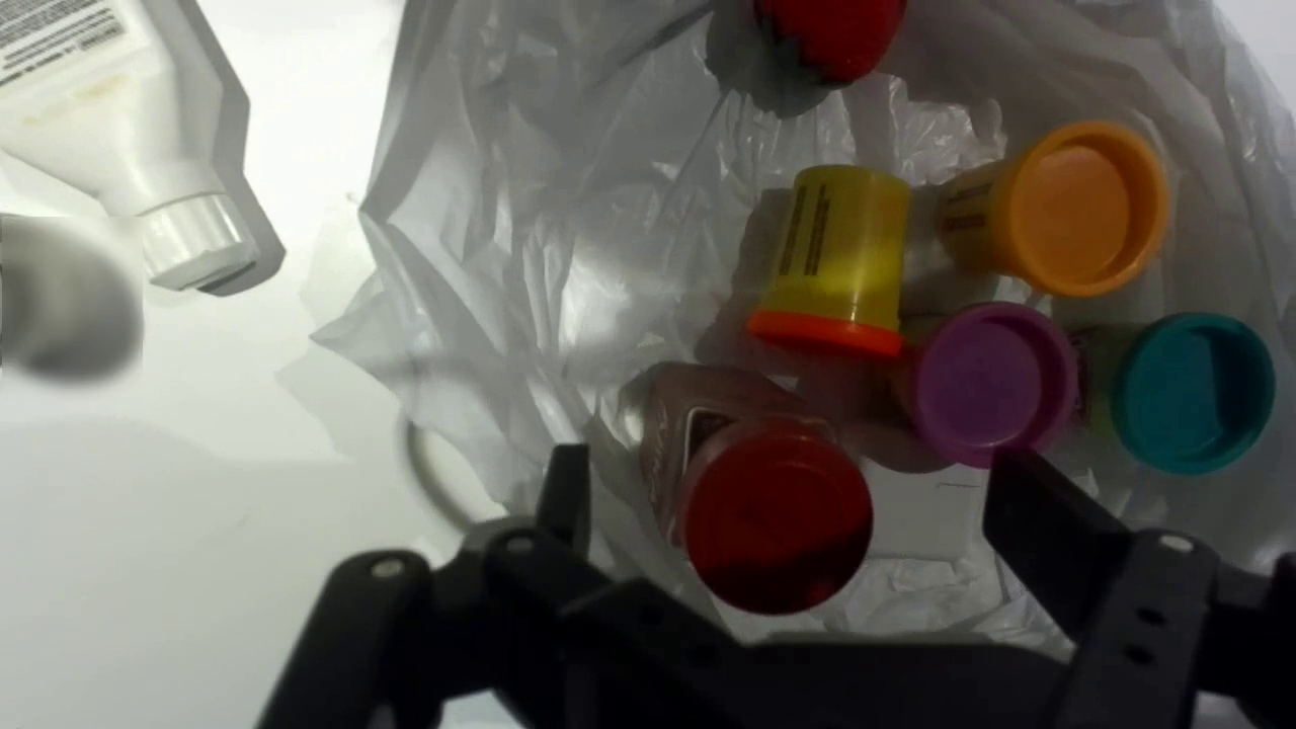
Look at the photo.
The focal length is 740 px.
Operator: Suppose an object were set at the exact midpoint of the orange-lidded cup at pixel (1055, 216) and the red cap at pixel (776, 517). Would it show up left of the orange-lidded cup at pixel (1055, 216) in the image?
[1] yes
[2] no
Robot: [1]
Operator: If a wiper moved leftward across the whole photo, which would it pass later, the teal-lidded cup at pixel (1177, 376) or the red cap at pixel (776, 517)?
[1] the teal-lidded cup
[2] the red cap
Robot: [2]
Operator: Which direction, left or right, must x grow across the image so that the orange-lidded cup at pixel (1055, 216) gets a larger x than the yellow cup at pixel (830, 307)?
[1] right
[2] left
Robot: [1]
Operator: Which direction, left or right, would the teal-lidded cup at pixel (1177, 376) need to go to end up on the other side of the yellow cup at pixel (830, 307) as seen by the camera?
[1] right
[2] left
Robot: [2]
